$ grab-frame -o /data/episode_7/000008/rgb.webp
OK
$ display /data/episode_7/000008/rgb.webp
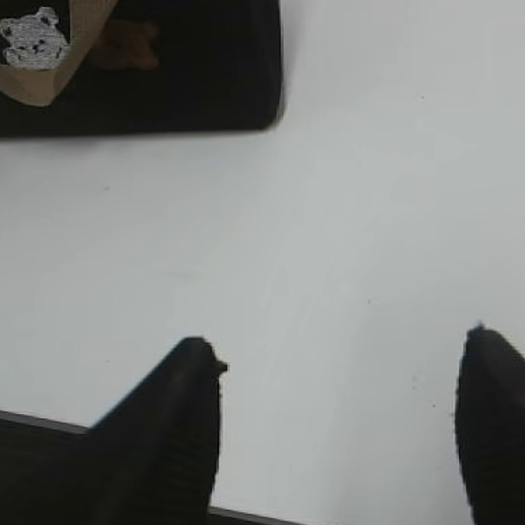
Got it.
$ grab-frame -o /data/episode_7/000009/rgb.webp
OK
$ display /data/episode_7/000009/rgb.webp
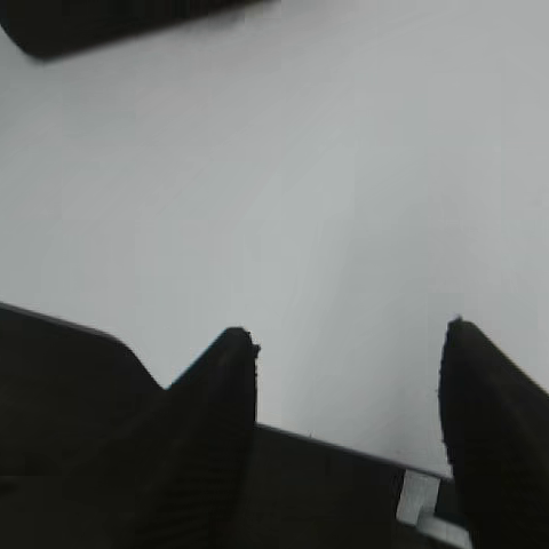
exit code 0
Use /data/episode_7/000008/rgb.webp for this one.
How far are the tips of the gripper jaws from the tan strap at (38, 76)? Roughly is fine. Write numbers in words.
Thirty-four centimetres

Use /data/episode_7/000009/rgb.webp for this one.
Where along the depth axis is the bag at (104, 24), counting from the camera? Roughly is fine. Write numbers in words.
Thirty-six centimetres

